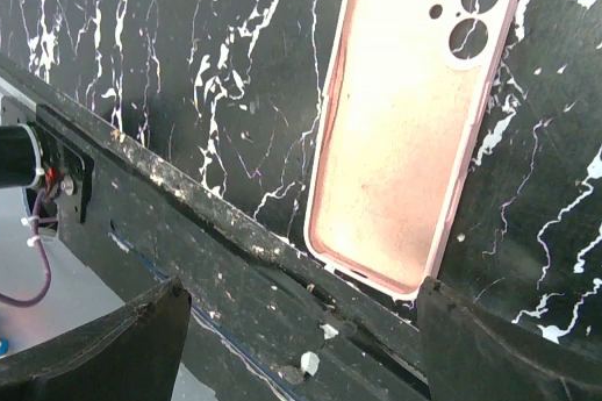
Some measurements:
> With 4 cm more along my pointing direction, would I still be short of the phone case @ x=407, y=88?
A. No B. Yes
B
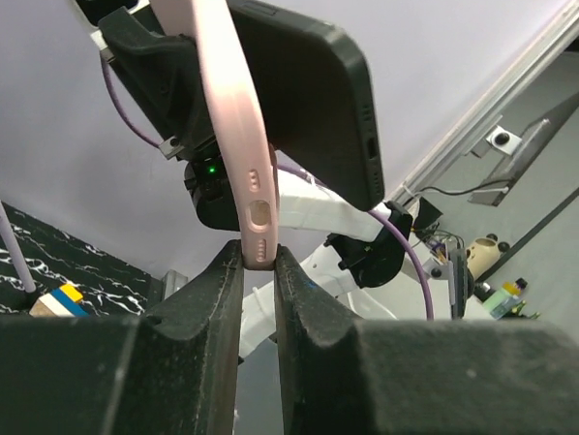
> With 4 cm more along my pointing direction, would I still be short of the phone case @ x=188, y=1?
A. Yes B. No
A
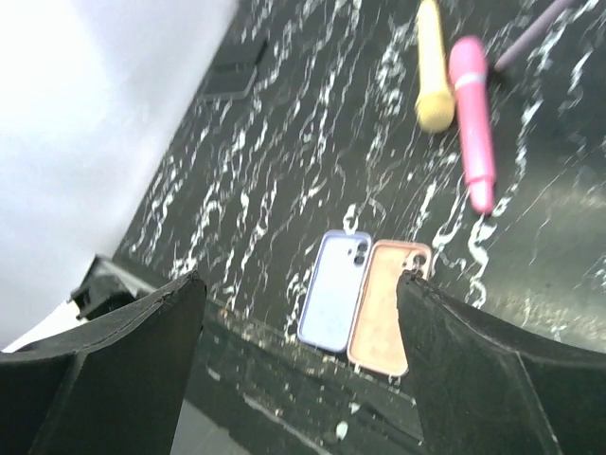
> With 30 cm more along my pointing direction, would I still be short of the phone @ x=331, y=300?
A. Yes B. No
B
